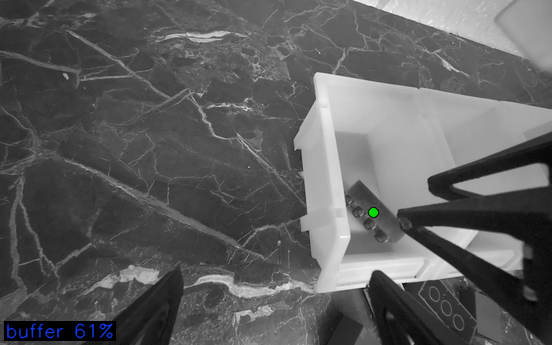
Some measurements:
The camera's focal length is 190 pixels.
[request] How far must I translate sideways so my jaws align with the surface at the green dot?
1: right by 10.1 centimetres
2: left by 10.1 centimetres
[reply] 1
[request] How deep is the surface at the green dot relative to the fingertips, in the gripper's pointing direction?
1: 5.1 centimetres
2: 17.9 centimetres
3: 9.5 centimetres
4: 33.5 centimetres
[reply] 3
